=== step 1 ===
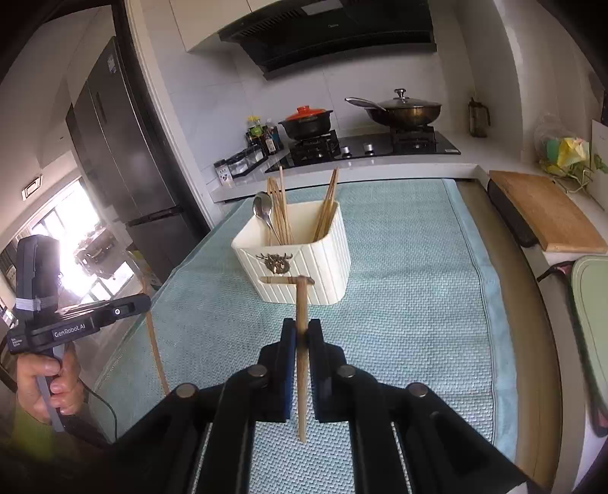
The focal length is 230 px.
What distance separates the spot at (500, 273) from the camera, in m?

Approximately 0.298 m.

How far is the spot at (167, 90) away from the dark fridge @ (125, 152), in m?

Best guess: 0.460 m.

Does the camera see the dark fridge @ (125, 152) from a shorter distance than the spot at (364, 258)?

no

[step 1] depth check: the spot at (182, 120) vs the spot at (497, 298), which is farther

The spot at (182, 120) is the farther one.

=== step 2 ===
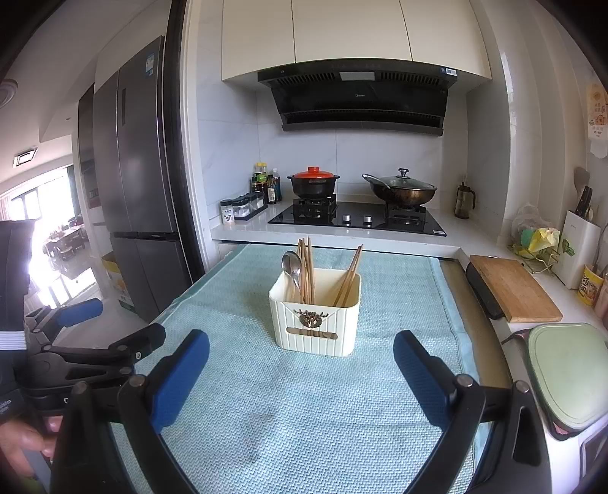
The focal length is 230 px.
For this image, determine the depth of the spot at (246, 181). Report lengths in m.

Somewhere near 1.245 m.

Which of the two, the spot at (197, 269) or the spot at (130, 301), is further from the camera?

The spot at (130, 301) is farther.

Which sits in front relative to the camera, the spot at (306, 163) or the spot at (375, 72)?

Pretty sure it's the spot at (375, 72).

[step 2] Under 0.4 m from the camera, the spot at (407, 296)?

no

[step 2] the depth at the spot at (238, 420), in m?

0.312 m from the camera.

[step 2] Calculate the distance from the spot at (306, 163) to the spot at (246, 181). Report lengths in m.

Around 0.372 m, point to point.

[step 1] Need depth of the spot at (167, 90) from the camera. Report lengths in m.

About 0.646 m from the camera.

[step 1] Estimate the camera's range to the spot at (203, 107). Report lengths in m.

It's 0.845 m away.

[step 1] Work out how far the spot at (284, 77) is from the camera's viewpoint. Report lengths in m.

Its depth is about 0.982 m.

